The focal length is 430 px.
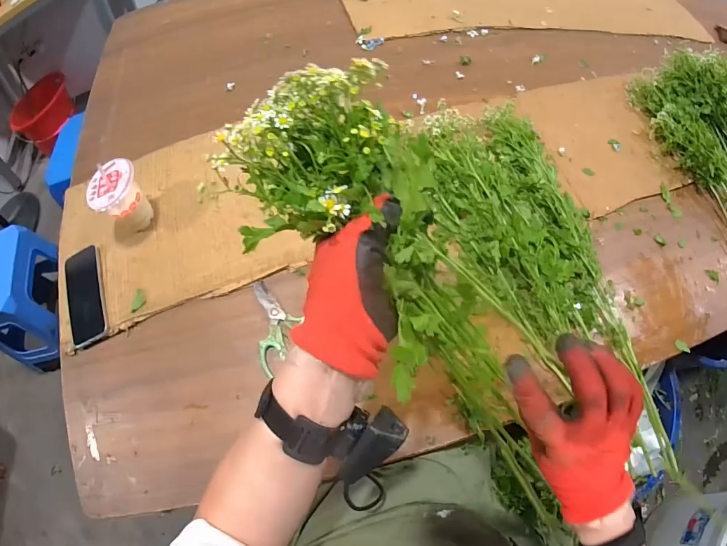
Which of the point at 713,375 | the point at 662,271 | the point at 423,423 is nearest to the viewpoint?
the point at 423,423

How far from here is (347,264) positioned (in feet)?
0.929

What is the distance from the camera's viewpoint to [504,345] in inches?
22.51

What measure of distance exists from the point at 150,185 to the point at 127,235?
97mm

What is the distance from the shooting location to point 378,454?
0.305 meters

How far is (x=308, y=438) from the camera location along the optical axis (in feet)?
0.930

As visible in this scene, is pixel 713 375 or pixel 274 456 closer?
pixel 274 456

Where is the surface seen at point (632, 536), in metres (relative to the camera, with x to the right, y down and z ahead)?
(0.227, 0.232, 0.269)

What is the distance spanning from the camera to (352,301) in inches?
11.06

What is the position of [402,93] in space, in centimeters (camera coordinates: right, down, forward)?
(6.2, -33.3, 74.8)

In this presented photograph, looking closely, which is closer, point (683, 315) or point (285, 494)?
point (285, 494)

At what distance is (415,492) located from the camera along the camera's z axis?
497 millimetres

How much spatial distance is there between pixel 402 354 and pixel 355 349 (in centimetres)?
3.5

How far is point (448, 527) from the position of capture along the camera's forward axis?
451 millimetres

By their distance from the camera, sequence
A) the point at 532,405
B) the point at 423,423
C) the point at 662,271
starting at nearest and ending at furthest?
the point at 532,405, the point at 423,423, the point at 662,271

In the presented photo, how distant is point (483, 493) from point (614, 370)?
1.475ft

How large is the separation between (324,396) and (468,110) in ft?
2.059

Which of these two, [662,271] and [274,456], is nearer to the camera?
[274,456]

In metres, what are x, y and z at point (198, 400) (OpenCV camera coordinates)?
(-0.236, 0.172, 0.555)

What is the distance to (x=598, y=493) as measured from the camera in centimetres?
28.3

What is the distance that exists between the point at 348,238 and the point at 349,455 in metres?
0.162

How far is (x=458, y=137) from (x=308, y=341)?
46.6 centimetres

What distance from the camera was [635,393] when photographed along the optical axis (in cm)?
26.5
